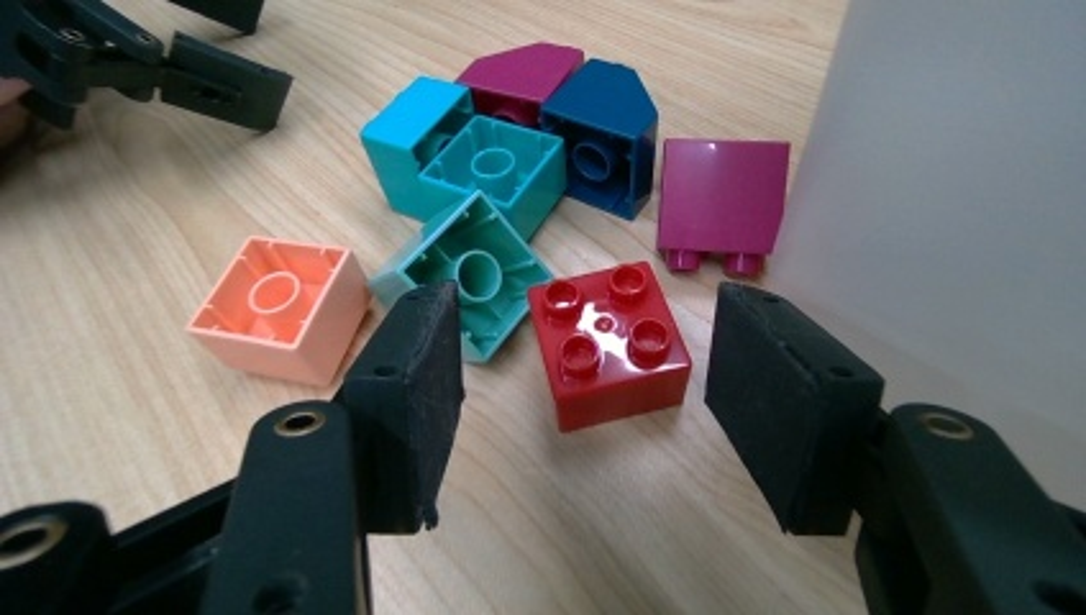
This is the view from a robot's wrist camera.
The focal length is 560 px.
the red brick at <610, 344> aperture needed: 30 millimetres
